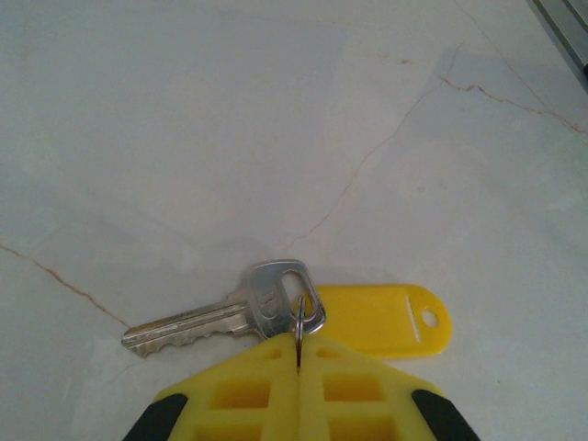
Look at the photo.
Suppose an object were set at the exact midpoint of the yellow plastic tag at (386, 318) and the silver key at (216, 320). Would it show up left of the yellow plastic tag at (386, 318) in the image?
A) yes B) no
A) yes
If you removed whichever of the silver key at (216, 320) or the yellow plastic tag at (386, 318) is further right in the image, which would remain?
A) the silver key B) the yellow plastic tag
A) the silver key
